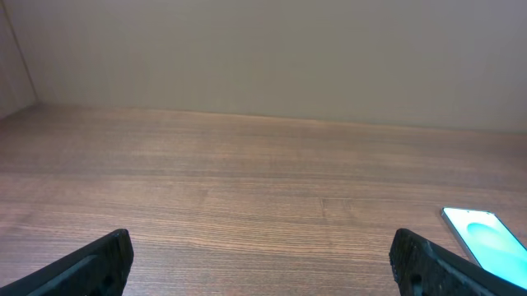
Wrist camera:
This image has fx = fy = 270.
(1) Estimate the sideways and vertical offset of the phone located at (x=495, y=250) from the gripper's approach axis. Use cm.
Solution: 28 centimetres to the right, then 18 centimetres down
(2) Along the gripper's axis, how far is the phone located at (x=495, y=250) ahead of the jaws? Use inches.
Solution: 6 inches
